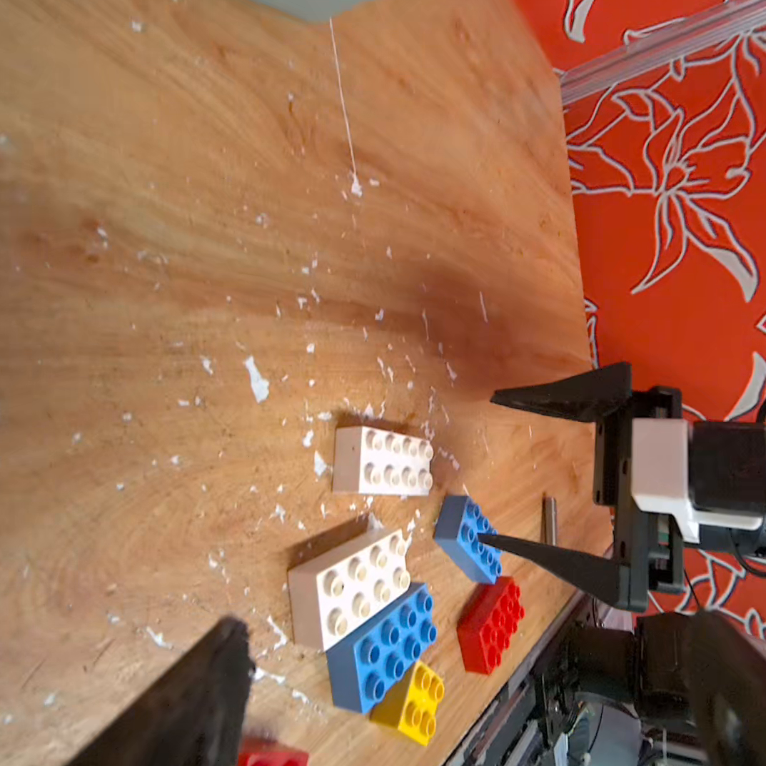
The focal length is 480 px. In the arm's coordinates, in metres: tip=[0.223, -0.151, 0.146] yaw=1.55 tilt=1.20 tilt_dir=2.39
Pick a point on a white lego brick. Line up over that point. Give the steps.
White lego brick: pixel (350, 582)
Spot straight below the gripper: (110, 596)
Error right in the image ≈ 0.096 m
Error up in the image ≈ -0.004 m
Image right, in the arm's axes = (cos(yaw), sin(yaw)) = (cos(1.55), sin(1.55)) = (0.021, 1.000)
Image up, in the arm's axes = (-sin(yaw), cos(yaw)) = (-1.000, 0.021)
Move = error right · image right + error up · image up = 0.096 · (0.021, 1.000) + (-0.004) · (-1.000, 0.021) = (0.006, 0.096) m
Target = tip + move = (0.223, -0.151) + (0.006, 0.096) = (0.229, -0.055) m
Length of the move = √(0.006² + 0.096²) = 0.096 m
Lined up before moving (within 0.02 m)? 0.096 ≥ 0.02, so no
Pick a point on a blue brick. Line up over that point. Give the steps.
Blue brick: pixel (379, 651)
Spot straight below the gripper: (110, 596)
Error right in the image ≈ 0.116 m
Error up in the image ≈ -0.035 m
Image right, in the arm's axes = (cos(yaw), sin(yaw)) = (cos(1.55), sin(1.55)) = (0.021, 1.000)
Image up, in the arm's axes = (-sin(yaw), cos(yaw)) = (-1.000, 0.021)
Move = error right · image right + error up · image up = 0.116 · (0.021, 1.000) + (-0.035) · (-1.000, 0.021) = (0.037, 0.115) m
Target = tip + move = (0.223, -0.151) + (0.037, 0.115) = (0.260, -0.036) m
Length of the move = √(0.037² + 0.115²) = 0.121 m
Lined up before moving (within 0.02 m)? 0.121 ≥ 0.02, so no
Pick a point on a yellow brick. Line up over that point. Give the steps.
Yellow brick: pixel (407, 710)
Spot straight below the gripper: (110, 596)
Error right in the image ≈ 0.146 m
Error up in the image ≈ -0.066 m
Image right, in the arm's axes = (cos(yaw), sin(yaw)) = (cos(1.55), sin(1.55)) = (0.021, 1.000)
Image up, in the arm's axes = (-sin(yaw), cos(yaw)) = (-1.000, 0.021)
Move = error right · image right + error up · image up = 0.146 · (0.021, 1.000) + (-0.066) · (-1.000, 0.021) = (0.069, 0.145) m
Target = tip + move = (0.223, -0.151) + (0.069, 0.145) = (0.292, -0.006) m
Length of the move = √(0.069² + 0.145²) = 0.161 m
Lined up before moving (within 0.02 m)? 0.161 ≥ 0.02, so no
